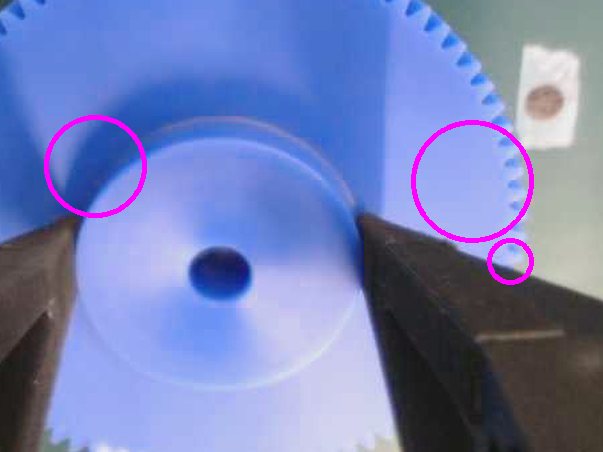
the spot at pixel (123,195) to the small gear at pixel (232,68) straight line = 3 centimeters
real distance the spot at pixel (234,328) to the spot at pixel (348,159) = 4 centimeters
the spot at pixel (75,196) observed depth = 16 centimeters
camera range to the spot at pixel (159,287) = 15 centimeters
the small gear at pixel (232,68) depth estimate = 15 centimeters
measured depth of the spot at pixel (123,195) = 15 centimeters
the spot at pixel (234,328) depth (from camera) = 16 centimeters
